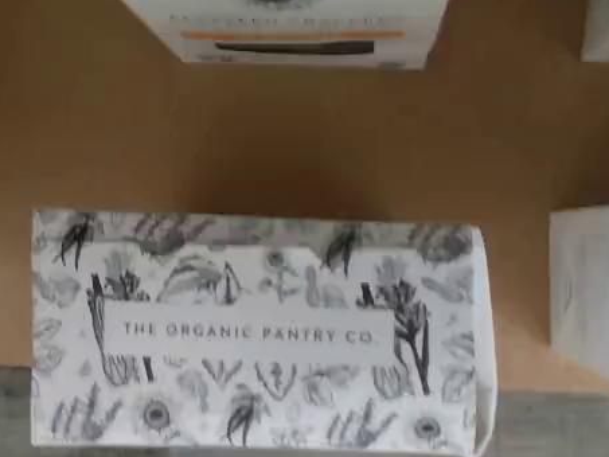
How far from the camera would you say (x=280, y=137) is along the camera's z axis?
397mm

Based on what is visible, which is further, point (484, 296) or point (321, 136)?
point (321, 136)

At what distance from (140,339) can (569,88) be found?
0.265 m

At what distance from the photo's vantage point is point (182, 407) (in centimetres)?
21.1

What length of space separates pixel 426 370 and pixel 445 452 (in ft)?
0.079

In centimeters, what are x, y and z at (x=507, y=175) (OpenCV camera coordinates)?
(9.6, -2.5, 39.2)

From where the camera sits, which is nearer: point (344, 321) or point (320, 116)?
point (344, 321)

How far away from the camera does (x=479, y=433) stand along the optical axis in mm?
212

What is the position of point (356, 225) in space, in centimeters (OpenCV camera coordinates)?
(1.4, -0.1, 21.5)

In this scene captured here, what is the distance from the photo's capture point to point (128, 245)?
212 mm

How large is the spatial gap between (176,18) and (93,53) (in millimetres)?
105

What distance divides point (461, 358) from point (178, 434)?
0.251 feet

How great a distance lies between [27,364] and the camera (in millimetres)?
402

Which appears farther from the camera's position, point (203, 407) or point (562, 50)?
point (562, 50)

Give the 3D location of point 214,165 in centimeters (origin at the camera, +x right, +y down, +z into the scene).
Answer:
(-4.4, -3.1, 39.8)

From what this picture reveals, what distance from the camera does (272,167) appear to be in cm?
39.7

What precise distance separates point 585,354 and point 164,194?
0.673ft

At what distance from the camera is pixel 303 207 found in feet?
1.295

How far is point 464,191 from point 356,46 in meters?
0.091

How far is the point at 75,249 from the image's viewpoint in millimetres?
214

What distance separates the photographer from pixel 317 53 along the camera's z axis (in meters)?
0.367
